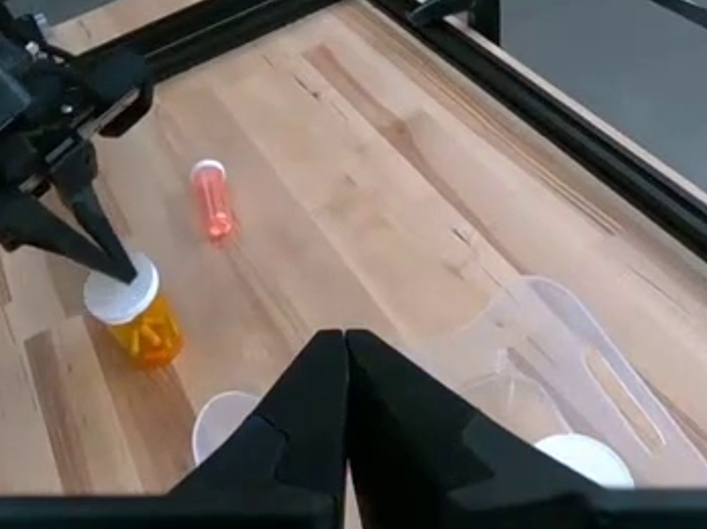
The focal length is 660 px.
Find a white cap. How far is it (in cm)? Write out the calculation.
Position in the image: (119, 302)
Edge pixels: (89, 308), (158, 273)
Span in pixels = sqrt((158 - 89)**2 + (308 - 273)**2) = 77 px
Real span ~ 4.5 cm
Distance = focal length * real span / span in pixels = 660 * 4.5 / 77 = 38.6 cm
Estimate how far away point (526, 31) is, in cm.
202.3
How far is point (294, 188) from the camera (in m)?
0.511
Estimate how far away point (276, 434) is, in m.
0.068
